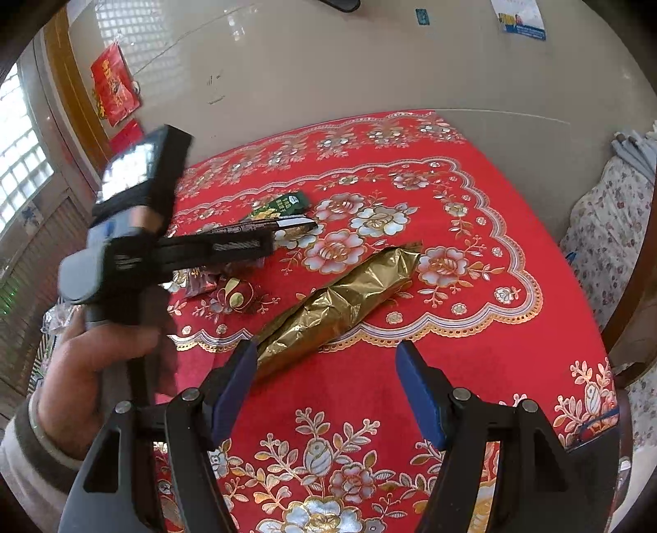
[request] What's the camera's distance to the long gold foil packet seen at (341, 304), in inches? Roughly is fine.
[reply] Depth: 7 in.
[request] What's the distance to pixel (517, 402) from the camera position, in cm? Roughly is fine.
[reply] It's roughly 12 cm from the lens.
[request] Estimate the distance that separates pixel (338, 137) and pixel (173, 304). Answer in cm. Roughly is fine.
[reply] It comes to 43 cm.
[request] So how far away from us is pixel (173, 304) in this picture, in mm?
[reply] That's 258 mm.
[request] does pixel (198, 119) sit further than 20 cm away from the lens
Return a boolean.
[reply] True
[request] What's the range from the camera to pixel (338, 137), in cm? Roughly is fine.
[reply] I'd say 46 cm.
